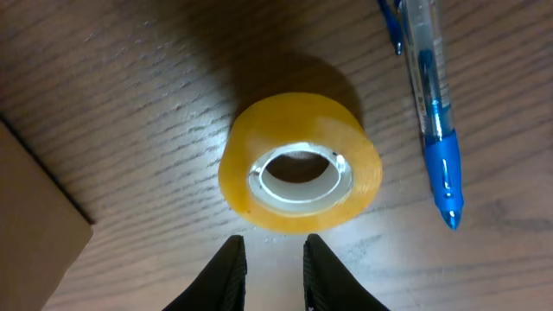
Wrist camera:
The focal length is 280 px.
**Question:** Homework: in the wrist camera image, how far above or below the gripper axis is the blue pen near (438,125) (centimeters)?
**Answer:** Up: 3.9 centimetres.

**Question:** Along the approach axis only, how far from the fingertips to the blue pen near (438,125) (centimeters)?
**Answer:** ~2.4 centimetres.

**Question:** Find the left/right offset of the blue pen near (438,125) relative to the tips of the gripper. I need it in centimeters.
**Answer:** Right: 5.9 centimetres.

